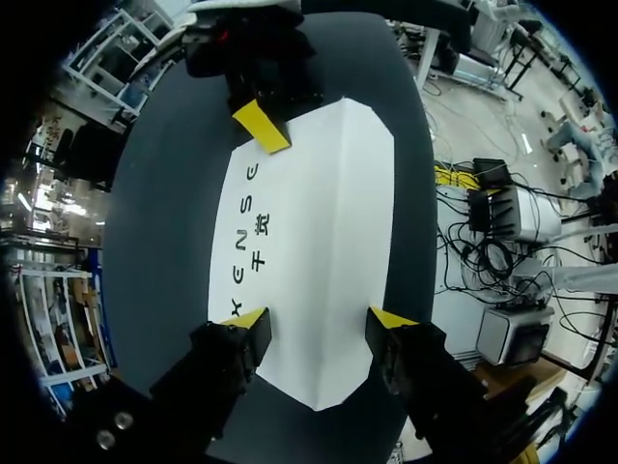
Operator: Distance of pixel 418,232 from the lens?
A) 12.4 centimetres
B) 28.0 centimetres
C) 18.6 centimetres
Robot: C
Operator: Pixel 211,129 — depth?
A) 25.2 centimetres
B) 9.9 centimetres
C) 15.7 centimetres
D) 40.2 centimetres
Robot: A
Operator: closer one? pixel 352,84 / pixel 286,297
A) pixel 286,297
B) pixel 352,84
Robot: A
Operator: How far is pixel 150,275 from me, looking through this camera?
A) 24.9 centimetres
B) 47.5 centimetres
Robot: A
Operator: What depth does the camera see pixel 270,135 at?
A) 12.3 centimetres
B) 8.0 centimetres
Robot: A
